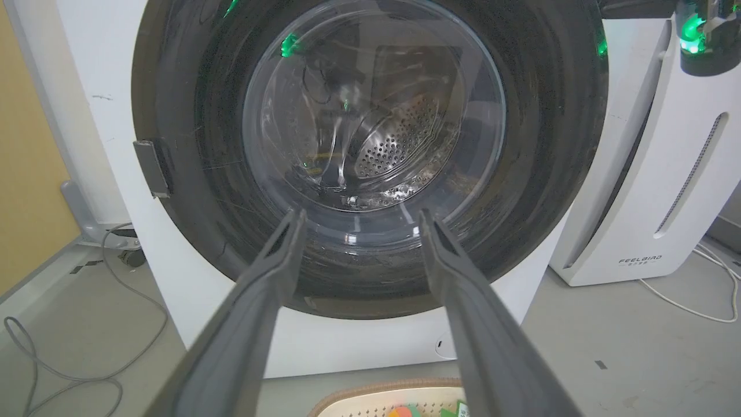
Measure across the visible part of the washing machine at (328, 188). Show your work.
Physical span ≈ 54.9 cm
Edge pixels: (120, 188), (578, 188)
Span in the image = 578 − 120 = 458 px
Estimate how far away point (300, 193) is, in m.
0.390
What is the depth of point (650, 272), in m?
0.782
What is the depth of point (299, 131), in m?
0.358
